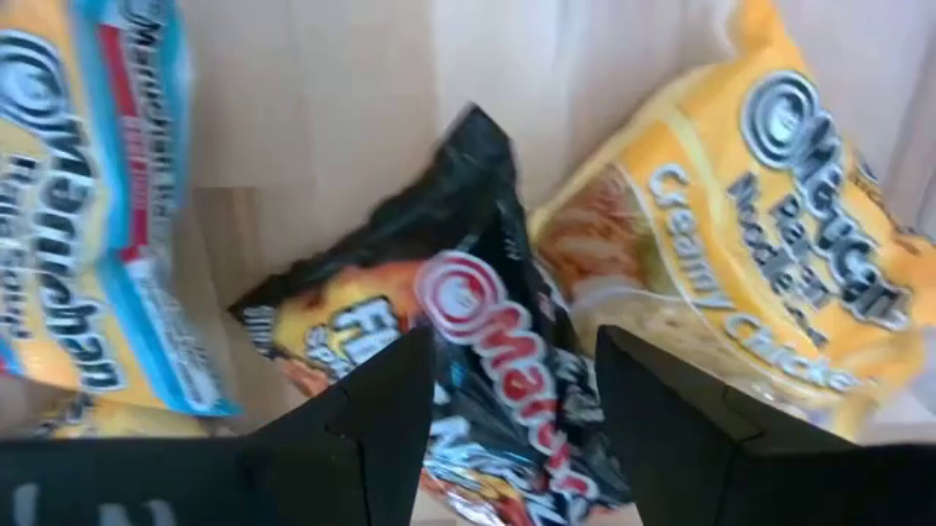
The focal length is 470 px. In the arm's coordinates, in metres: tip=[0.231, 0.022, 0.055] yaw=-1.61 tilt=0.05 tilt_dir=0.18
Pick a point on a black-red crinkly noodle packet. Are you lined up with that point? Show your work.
Black-red crinkly noodle packet: at (468, 329)
Spot straight below the gripper: (524, 327)
Error right in the picture ~ -0.014 m
Error up in the picture ~ -0.002 m
Picture right, in the arm's axes = (cos(yaw), sin(yaw)) = (cos(-1.61), sin(-1.61)) = (-0.039, -0.999)
Picture up, in the arm's axes = (-sin(yaw), cos(yaw)) = (0.999, -0.039)
Move = error right * picture right + error up * picture up = -0.014 * (-0.039, -0.999) + (-0.002) * (0.999, -0.039) = (-0.001, 0.014) m
Target = tip + move = (0.231, 0.022) + (-0.001, 0.014) = (0.230, 0.036) m
Distance to move = sqrt((-0.001)**2 + 0.014**2) = 0.014 m
Lined up (within 0.02 m)? 0.014 < 0.02, so yes
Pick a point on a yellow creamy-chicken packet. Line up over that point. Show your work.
Yellow creamy-chicken packet: at (731, 256)
Spot straight below the gripper: (524, 327)
Error right in the picture ~ 0.054 m
Error up in the picture ~ 0.015 m
Picture right, in the arm's axes = (cos(yaw), sin(yaw)) = (cos(-1.61), sin(-1.61)) = (-0.039, -0.999)
Picture up, in the arm's axes = (-sin(yaw), cos(yaw)) = (0.999, -0.039)
Move = error right * picture right + error up * picture up = 0.054 * (-0.039, -0.999) + 0.015 * (0.999, -0.039) = (0.013, -0.055) m
Target = tip + move = (0.231, 0.022) + (0.013, -0.055) = (0.244, -0.033) m
Distance to move = sqrt(0.013**2 + (-0.055)**2) = 0.057 m
Lined up to begin with (within 0.02 m)? 0.057 >= 0.02, so no
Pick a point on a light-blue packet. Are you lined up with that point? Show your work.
Light-blue packet: at (88, 250)
Spot straight below the gripper: (524, 327)
Error right in the picture ~ -0.110 m
Error up in the picture ~ 0.018 m
Picture right, in the arm's axes = (cos(yaw), sin(yaw)) = (cos(-1.61), sin(-1.61)) = (-0.039, -0.999)
Picture up, in the arm's axes = (-sin(yaw), cos(yaw)) = (0.999, -0.039)
Move = error right * picture right + error up * picture up = -0.110 * (-0.039, -0.999) + 0.018 * (0.999, -0.039) = (0.022, 0.109) m
Target = tip + move = (0.231, 0.022) + (0.022, 0.109) = (0.253, 0.131) m
Distance to move = sqrt(0.022**2 + 0.109**2) = 0.111 m
Lined up (within 0.02 m)? 0.111 >= 0.02, so no
